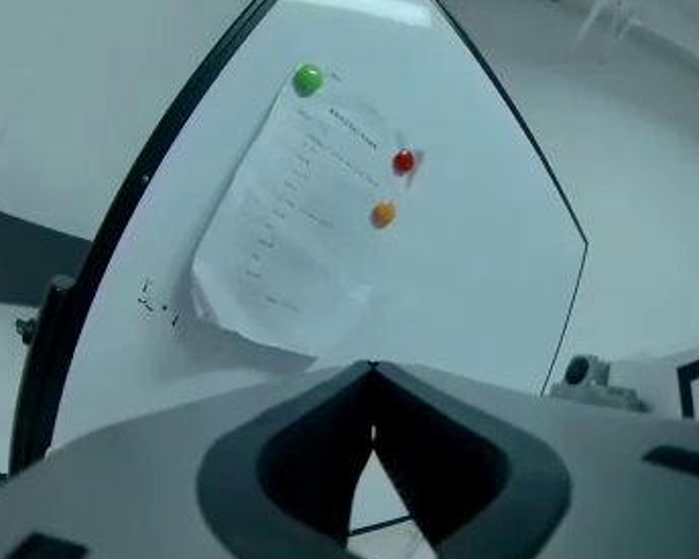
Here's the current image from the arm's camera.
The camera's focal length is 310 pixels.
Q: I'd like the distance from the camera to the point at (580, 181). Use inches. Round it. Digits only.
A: 48
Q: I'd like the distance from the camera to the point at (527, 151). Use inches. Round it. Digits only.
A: 22
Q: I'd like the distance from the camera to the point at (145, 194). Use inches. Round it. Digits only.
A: 9
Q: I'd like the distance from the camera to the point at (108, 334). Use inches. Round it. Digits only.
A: 10
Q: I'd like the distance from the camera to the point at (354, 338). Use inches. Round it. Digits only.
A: 16
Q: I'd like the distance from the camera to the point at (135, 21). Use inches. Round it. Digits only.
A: 22
